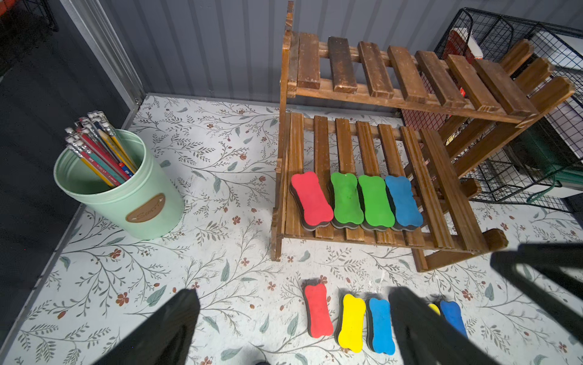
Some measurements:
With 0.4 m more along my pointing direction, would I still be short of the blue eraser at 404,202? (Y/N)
N

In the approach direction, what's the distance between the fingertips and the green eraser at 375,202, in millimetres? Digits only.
164

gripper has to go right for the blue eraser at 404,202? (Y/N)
Y

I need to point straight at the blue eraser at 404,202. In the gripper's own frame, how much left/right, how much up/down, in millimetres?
right by 150 and down by 57

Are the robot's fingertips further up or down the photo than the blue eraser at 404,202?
down

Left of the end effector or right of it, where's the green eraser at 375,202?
right

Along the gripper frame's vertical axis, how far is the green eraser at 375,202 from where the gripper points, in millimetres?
down by 55

